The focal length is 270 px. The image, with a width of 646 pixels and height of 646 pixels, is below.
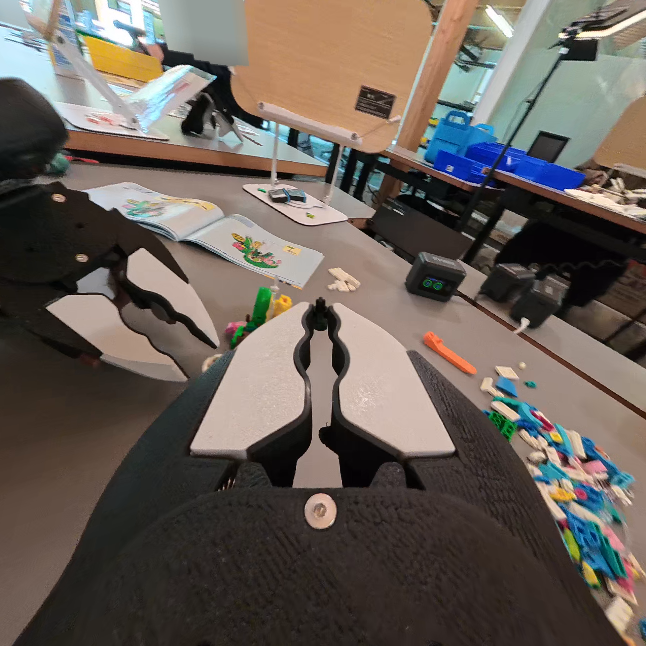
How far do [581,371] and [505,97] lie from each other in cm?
405.3

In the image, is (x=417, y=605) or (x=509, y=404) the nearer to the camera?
(x=417, y=605)

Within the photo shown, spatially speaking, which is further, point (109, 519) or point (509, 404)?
point (509, 404)

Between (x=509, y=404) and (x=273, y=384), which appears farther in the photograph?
(x=509, y=404)

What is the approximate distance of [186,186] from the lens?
0.561 meters

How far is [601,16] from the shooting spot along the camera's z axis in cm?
103.8

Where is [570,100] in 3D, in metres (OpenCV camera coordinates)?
(2.473, -2.227, 2.712)

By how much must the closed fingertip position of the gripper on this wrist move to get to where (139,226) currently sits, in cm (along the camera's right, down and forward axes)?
(-13.9, -6.5, 6.1)

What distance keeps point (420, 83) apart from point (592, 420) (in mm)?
3090

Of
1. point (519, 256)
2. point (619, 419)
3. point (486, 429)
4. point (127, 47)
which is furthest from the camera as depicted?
point (519, 256)

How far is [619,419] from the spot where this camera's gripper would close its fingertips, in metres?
0.438

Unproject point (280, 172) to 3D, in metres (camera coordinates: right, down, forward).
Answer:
(-0.126, -0.448, 0.807)

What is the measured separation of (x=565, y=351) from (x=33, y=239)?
63.6 cm

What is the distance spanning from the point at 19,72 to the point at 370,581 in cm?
135.7

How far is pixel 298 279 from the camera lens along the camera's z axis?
0.397 metres

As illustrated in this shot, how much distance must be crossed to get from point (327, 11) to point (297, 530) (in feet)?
2.383

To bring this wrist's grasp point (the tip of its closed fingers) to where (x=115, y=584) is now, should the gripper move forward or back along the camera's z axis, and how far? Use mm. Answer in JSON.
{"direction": "back", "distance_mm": 103}

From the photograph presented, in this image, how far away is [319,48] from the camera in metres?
0.496

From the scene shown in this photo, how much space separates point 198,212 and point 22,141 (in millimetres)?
356

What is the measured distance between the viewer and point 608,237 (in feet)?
3.937

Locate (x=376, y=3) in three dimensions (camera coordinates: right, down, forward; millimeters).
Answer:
(92, -550, 467)

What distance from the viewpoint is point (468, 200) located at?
5.539 feet

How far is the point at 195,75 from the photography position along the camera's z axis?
63.4cm

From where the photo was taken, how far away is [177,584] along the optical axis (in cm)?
4.1

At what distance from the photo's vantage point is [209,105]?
72.1cm

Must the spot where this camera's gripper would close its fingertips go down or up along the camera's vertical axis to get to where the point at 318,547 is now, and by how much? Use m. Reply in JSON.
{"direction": "down", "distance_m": 0.046}

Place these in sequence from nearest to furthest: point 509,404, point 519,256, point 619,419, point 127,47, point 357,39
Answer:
1. point 509,404
2. point 619,419
3. point 357,39
4. point 127,47
5. point 519,256
